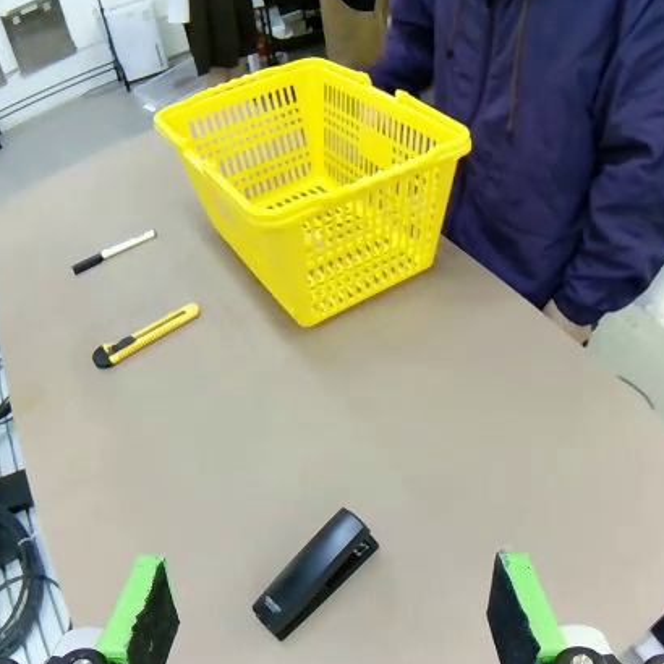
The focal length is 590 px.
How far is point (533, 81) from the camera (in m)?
0.602
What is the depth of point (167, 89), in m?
3.403
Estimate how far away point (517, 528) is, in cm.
49.2
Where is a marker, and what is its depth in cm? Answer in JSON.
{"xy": [102, 256], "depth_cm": 82.0}
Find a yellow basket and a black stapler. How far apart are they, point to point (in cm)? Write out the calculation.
Yellow basket: at (321, 175), depth ≈ 85.5 cm
Black stapler: at (344, 544), depth ≈ 45.3 cm
Offset across the image ≈ 44.3 cm
Depth offset = 85.5 - 45.3 = 40.2 cm
Distance = √(offset across the image² + depth offset²) = √(44.3² + 40.2²) = 59.8 cm
